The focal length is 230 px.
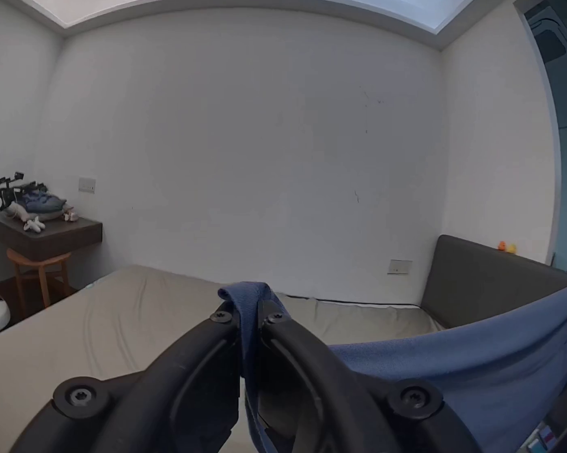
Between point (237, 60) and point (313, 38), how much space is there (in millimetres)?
517

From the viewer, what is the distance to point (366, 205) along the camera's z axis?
132.0 cm

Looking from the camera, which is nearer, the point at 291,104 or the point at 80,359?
the point at 80,359

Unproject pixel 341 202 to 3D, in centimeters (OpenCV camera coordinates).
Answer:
(33.9, -13.0, 131.1)

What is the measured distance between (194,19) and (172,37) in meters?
0.209

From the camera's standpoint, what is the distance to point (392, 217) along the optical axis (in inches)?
52.72

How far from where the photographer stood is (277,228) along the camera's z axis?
1.316m

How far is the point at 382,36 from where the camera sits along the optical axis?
1.151 m

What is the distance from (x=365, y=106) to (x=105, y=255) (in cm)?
199.9

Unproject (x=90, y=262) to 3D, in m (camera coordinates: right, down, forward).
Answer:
(-1.407, 0.315, 1.301)

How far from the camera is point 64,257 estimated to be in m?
0.921

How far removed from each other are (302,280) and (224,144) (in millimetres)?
918

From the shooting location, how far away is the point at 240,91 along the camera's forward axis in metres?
1.173

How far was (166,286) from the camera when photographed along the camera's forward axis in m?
1.144

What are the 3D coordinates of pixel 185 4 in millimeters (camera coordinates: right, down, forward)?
(-618, -1551, 990)

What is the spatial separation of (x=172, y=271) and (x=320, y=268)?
911 millimetres

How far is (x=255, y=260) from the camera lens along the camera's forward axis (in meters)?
1.340

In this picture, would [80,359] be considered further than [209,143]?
No

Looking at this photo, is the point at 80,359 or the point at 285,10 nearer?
the point at 80,359

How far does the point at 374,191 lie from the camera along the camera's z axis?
131.0cm

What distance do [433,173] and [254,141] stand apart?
46.00 inches
